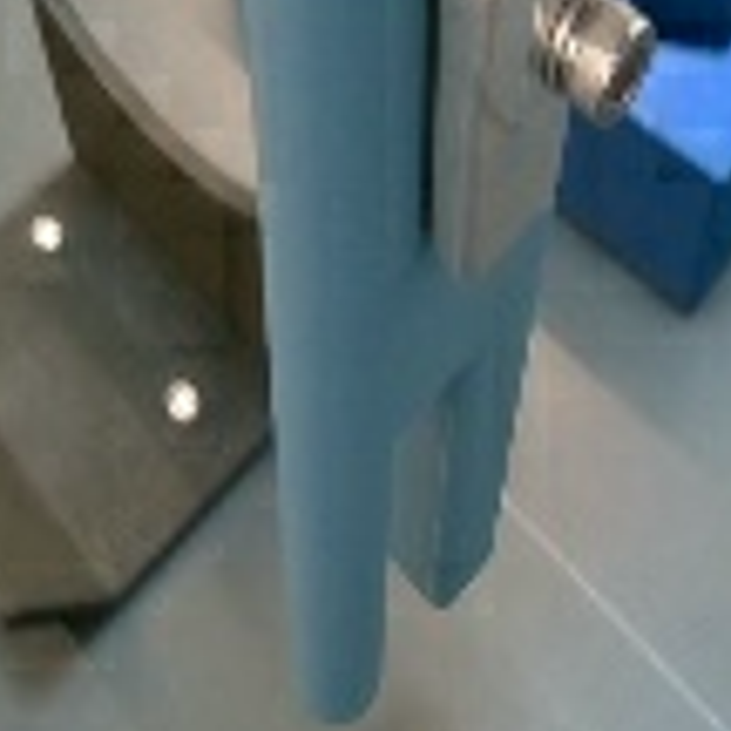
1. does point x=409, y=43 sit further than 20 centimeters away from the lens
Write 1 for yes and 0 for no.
0
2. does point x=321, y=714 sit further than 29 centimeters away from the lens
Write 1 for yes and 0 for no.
0
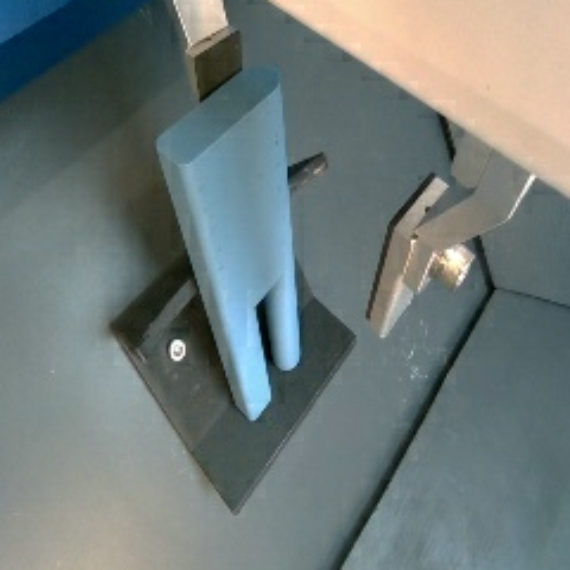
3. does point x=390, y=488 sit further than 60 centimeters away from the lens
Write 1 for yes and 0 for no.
0
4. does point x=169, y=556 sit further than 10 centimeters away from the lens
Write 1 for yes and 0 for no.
1
